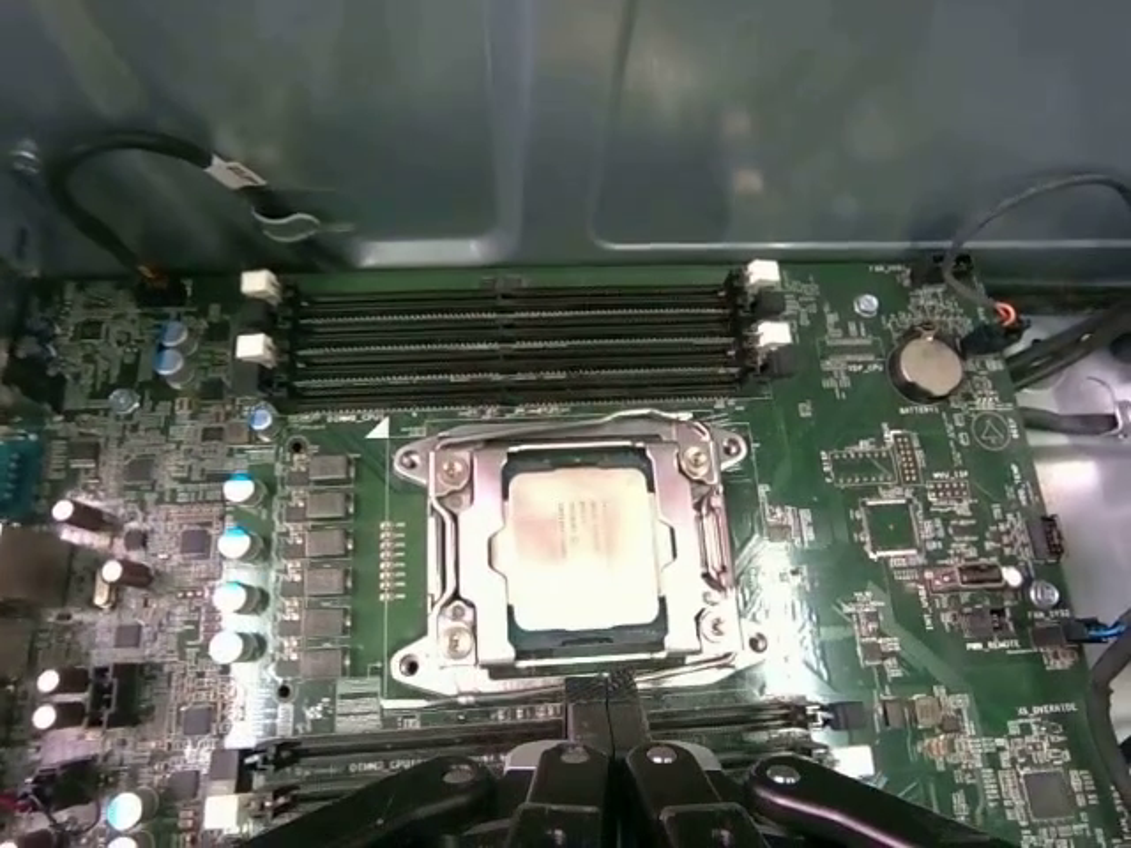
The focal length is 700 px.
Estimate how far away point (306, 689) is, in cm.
18.0
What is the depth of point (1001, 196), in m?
0.206
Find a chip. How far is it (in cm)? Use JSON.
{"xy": [1047, 787], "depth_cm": 18.6}
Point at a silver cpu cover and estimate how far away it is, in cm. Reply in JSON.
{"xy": [578, 539], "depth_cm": 19.0}
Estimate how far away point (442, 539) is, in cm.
19.3
